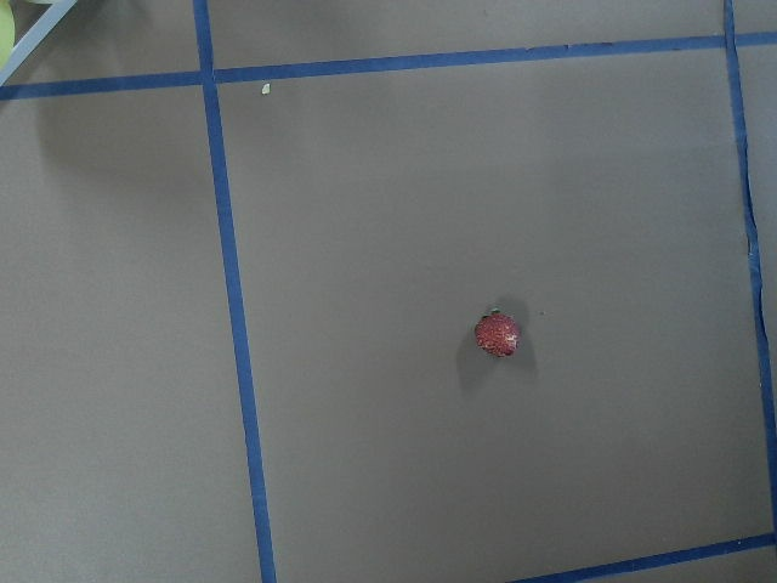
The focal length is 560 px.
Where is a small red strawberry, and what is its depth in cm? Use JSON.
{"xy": [498, 333], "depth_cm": 39.2}
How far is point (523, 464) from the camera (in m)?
0.42
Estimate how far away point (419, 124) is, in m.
0.41
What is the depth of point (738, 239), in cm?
44.3
